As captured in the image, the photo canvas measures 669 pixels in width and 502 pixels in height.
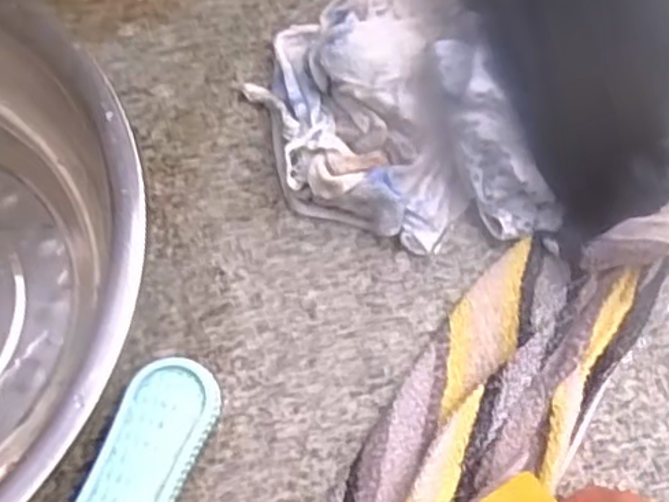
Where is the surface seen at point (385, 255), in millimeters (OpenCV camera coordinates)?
(34, 3, 525)

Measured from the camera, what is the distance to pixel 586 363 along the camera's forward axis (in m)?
0.475

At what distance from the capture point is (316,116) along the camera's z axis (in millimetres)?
530

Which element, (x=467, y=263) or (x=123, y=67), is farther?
(x=123, y=67)

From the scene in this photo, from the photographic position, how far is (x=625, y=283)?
1.594 ft

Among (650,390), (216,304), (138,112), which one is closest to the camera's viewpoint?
(650,390)

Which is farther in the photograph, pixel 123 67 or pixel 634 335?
pixel 123 67

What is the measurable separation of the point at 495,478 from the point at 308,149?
23.6 cm

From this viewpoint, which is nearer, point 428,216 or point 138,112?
point 428,216

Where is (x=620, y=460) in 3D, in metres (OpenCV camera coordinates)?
(0.175, 0.128, 0.464)

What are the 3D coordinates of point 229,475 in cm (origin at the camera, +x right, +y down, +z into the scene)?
(-6.1, 13.4, 48.5)

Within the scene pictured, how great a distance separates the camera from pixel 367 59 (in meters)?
0.501

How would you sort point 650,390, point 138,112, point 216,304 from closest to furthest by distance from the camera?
point 650,390, point 216,304, point 138,112

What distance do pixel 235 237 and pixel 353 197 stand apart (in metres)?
0.087

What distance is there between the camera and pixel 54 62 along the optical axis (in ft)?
1.544

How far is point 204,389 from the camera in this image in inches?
18.59

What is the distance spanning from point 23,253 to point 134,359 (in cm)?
10.9

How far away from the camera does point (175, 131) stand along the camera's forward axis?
572 millimetres

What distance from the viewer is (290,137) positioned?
525 millimetres

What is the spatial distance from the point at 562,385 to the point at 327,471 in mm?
151

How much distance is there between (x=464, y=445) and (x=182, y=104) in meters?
0.308

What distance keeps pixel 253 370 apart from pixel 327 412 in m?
0.054

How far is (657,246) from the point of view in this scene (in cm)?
46.1
